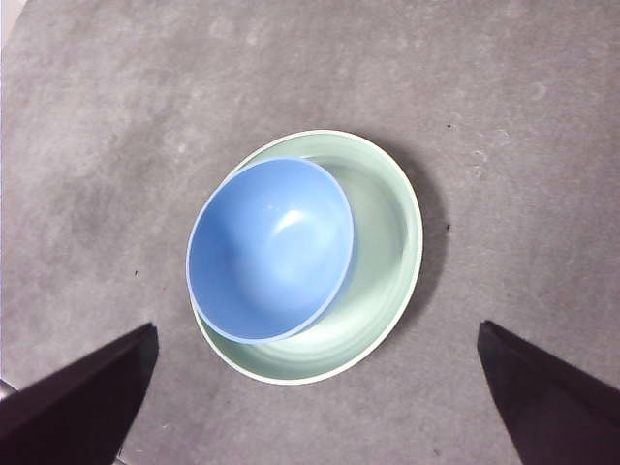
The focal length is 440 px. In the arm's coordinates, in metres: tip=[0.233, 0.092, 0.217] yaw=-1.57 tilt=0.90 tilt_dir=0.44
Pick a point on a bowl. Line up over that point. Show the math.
Bowl: pixel (272, 247)
Going straight down, the gripper lands at: (458, 387)
Gap right in the picture: about -0.134 m
Gap up in the picture: about 0.110 m
Picture right, in the arm's axes = (cos(yaw), sin(yaw)) = (cos(-1.57), sin(-1.57)) = (0.001, -1.000)
Picture up, in the arm's axes = (-sin(yaw), cos(yaw)) = (1.000, 0.001)
Move = gap right * picture right + gap up * picture up = -0.134 * (0.001, -1.000) + 0.110 * (1.000, 0.001) = (0.110, 0.134) m
New position = tip + move = (0.233, 0.092) + (0.110, 0.134) = (0.343, 0.226) m
Distance to move = sqrt(0.110^2 + 0.134^2) = 0.173 m
Already lined up (within 0.02 m)? 0.173 >= 0.02, so no
